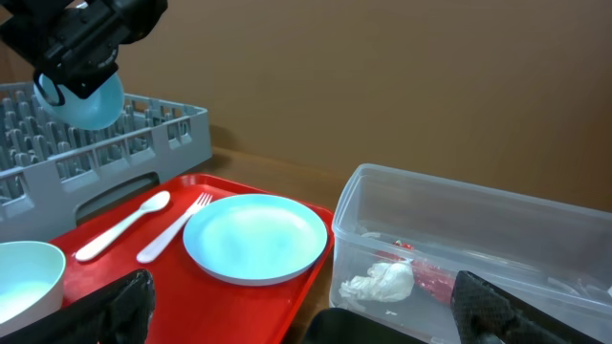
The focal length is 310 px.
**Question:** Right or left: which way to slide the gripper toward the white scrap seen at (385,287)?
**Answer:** That's right.

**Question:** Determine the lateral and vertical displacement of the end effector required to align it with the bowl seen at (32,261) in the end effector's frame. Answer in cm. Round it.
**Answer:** The alignment correction needed for the bowl seen at (32,261) in the gripper frame is 27 cm to the left and 14 cm down.

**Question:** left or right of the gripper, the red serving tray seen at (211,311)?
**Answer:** For the red serving tray seen at (211,311), it's left.

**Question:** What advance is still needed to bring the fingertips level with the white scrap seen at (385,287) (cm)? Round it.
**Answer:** 14 cm.

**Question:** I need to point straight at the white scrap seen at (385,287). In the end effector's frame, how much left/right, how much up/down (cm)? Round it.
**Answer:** Aligning the claw with the white scrap seen at (385,287) in the end effector's frame takes 7 cm to the right and 14 cm down.

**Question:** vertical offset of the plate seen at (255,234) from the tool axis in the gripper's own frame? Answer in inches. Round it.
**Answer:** The TCP, moving up or down in gripper coordinates to center on the plate seen at (255,234), needs to go 7 in down.

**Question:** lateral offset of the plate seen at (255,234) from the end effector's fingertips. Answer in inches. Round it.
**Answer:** About 3 in to the left, I think.

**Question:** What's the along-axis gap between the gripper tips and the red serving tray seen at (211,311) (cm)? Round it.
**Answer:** About 15 cm, forward only.

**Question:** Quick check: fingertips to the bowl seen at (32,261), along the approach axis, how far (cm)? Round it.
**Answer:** 16 cm.

